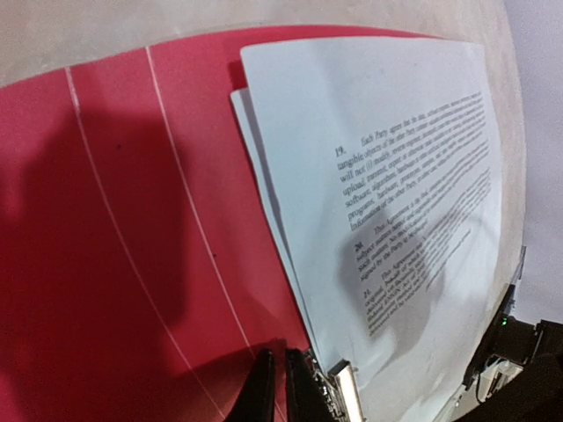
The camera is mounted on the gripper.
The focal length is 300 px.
> What's the depth to the surface at x=54, y=10? Round it.
Around 5cm.
> How far does the camera sit from the surface at x=486, y=255? Round it.
Around 24cm.
> How far from the camera would you say the surface at x=431, y=241 is? Round it.
Around 15cm.
> Which is closer: the surface at x=493, y=316, the surface at x=221, y=137?
The surface at x=221, y=137.
> If I drew a straight line from the surface at x=135, y=381 to the surface at x=299, y=361, how long would it be? Round it.
Around 5cm.
> what depth is the surface at x=299, y=361 at
Round it.
Around 8cm.
